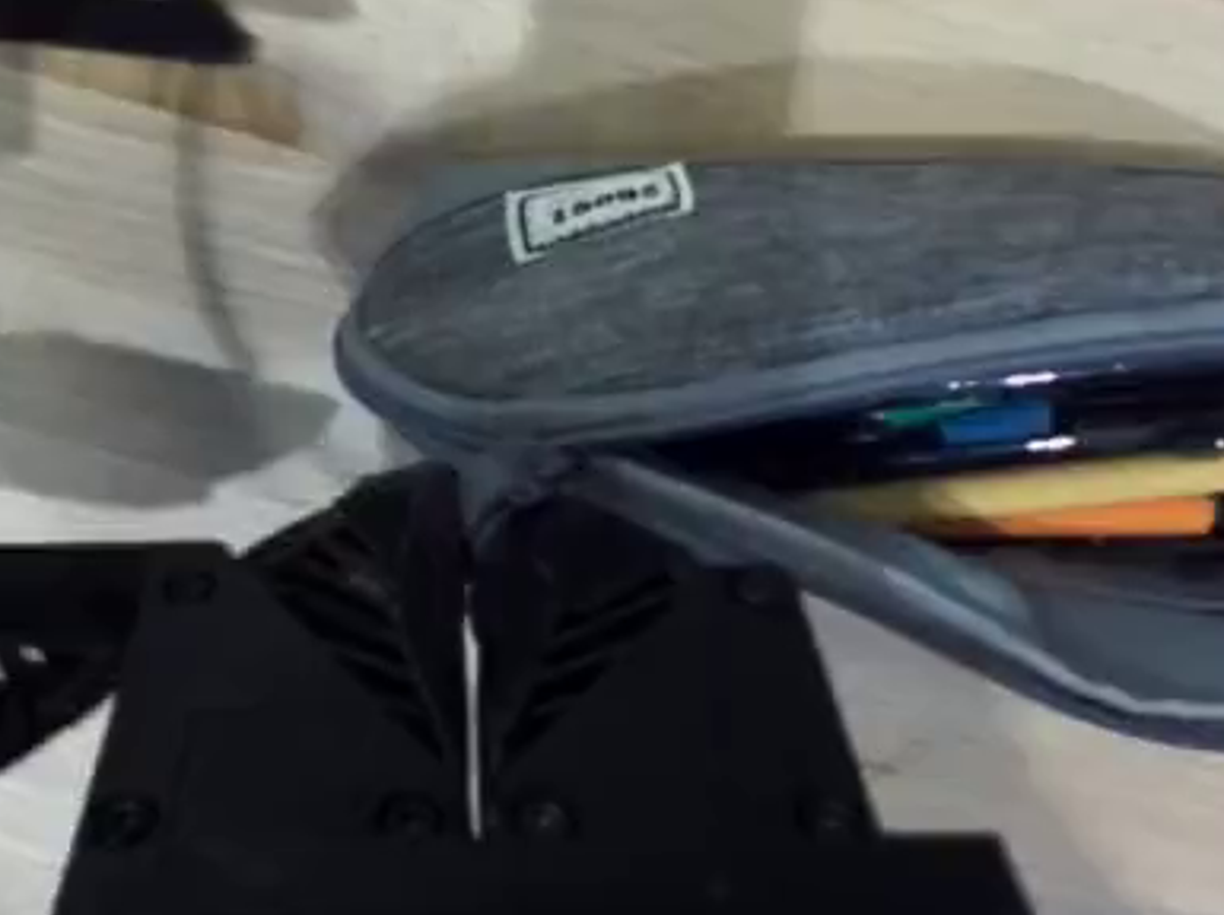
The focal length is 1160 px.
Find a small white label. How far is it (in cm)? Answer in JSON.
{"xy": [567, 211], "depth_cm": 23.6}
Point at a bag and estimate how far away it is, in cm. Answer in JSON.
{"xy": [612, 309], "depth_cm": 21.0}
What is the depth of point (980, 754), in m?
0.32
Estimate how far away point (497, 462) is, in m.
0.20
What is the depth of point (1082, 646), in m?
0.22
